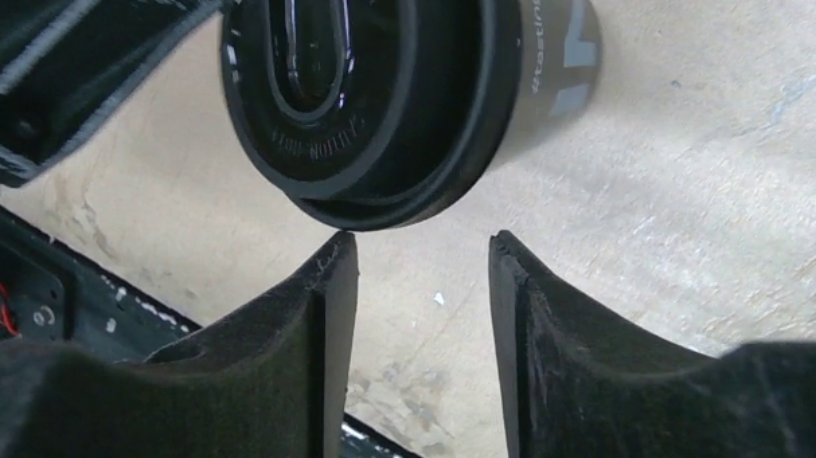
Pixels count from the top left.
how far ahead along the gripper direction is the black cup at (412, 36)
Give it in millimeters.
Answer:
8 millimeters.
